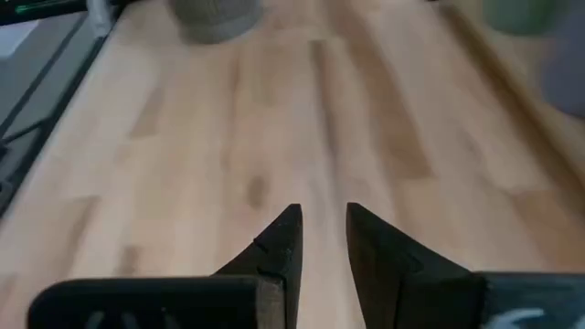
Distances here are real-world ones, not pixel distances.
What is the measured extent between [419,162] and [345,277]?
121 millimetres

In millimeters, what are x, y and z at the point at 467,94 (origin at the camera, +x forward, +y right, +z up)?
(300, 173, 72)

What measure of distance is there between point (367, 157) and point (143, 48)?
1.250 feet

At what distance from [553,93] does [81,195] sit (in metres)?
0.419

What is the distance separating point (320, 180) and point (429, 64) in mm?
195

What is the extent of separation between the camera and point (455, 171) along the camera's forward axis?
0.252 meters

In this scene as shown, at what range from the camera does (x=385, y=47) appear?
14.33 inches

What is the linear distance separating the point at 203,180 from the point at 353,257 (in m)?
0.218

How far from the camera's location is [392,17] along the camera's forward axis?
399 mm

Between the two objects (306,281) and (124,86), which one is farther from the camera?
(124,86)

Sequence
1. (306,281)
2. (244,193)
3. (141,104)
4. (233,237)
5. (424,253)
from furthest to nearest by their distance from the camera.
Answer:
(141,104), (244,193), (233,237), (306,281), (424,253)

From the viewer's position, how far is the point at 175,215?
0.865 feet

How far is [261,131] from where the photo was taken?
0.309 metres

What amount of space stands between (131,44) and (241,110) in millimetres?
264

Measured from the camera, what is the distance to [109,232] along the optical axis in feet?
0.859

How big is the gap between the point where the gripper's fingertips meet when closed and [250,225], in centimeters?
15.1

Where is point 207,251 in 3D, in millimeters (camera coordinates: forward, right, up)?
(240, -73, -70)

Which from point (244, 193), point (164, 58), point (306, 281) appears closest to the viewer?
point (306, 281)

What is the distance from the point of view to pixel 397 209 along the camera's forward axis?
0.785 ft

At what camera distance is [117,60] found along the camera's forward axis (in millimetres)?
432

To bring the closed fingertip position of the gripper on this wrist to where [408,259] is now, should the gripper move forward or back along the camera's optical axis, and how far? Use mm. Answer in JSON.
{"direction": "back", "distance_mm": 44}

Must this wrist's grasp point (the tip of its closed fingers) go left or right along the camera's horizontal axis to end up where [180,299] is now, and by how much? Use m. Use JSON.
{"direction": "left", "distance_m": 0.024}

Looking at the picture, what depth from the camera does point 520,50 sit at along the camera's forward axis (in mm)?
263

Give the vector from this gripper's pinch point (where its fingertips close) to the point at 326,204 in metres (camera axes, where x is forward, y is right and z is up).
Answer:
(0.141, 0.014, -0.014)

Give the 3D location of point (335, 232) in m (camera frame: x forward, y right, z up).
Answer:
(0.235, 0.030, -0.053)

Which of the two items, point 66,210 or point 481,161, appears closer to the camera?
point 481,161

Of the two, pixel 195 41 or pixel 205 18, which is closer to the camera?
pixel 205 18
